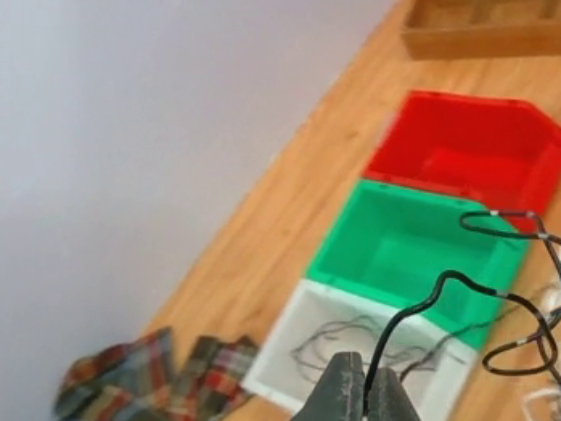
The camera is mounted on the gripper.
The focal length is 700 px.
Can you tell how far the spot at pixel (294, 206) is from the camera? 86 centimeters
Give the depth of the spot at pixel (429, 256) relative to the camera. 71 centimeters
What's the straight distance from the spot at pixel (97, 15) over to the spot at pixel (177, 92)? 12 centimeters
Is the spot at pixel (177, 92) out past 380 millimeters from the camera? yes
